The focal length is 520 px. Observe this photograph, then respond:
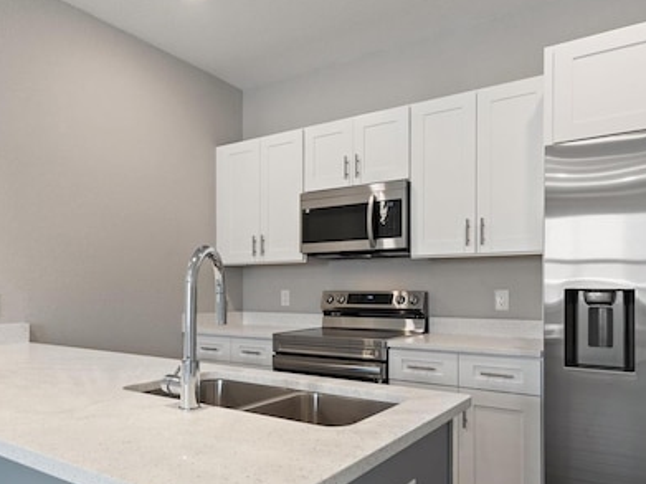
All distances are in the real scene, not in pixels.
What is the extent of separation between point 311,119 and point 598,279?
7.95ft

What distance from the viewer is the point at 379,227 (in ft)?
10.5

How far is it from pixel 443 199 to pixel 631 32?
1.17 meters

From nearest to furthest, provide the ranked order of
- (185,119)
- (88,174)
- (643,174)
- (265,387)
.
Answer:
1. (265,387)
2. (643,174)
3. (88,174)
4. (185,119)

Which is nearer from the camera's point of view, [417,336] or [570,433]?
[570,433]

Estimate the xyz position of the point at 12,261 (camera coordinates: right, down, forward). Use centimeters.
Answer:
(-160, 11, 263)

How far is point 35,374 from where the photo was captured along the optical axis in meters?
1.70

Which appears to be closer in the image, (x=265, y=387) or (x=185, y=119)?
(x=265, y=387)

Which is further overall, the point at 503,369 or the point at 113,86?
the point at 113,86

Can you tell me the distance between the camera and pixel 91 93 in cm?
310

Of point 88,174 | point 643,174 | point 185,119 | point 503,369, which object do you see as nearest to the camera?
point 643,174

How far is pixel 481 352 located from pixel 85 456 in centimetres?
201

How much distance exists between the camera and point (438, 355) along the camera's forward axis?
8.65 ft

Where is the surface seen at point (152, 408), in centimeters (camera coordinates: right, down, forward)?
(-42, 41, 124)

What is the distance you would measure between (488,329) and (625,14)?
5.96 feet

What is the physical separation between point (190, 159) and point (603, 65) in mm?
2628

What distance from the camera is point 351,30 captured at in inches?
132

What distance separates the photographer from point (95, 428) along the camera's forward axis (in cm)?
106

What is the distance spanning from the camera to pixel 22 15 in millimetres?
2768

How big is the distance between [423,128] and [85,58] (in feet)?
6.59

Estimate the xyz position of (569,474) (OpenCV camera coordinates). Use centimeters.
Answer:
(100, 95, 210)

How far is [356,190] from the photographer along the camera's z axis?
3307 mm

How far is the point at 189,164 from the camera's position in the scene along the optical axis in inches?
148
